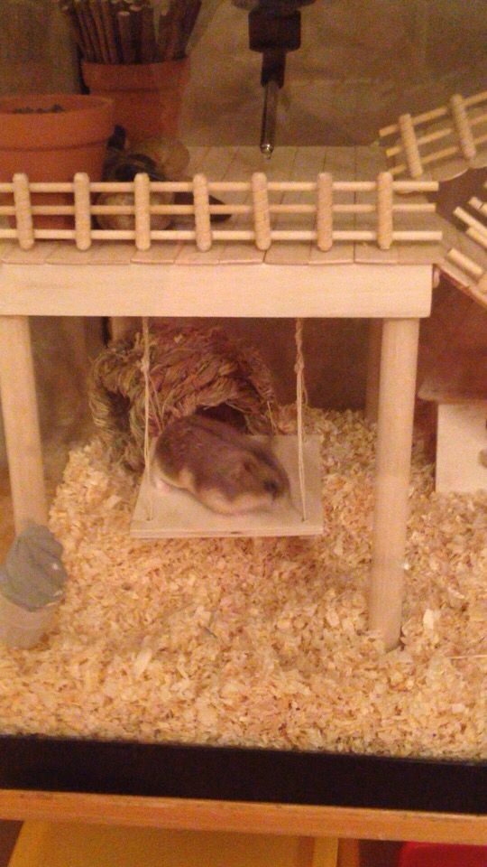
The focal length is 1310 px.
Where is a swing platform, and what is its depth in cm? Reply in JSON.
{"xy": [256, 523], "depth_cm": 80.8}
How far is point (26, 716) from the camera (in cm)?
78.1
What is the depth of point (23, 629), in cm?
78.7
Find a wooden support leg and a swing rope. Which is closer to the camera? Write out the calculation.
Wooden support leg: pixel (393, 476), depth ≈ 77.2 cm
Swing rope: pixel (147, 406), depth ≈ 85.0 cm
Depths: 77.2 < 85.0
Closer: wooden support leg
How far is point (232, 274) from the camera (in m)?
0.725
